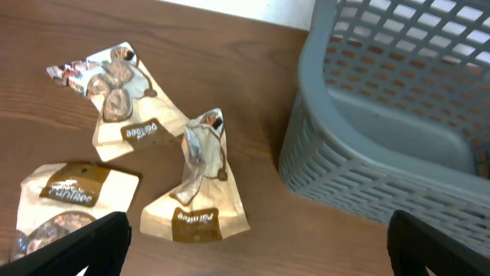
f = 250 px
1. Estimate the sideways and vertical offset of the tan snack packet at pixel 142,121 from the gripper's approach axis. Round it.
left: 18 cm; down: 9 cm
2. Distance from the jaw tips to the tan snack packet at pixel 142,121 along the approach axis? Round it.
~33 cm
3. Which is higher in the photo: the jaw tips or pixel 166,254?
the jaw tips
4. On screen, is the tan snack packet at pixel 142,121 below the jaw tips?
no
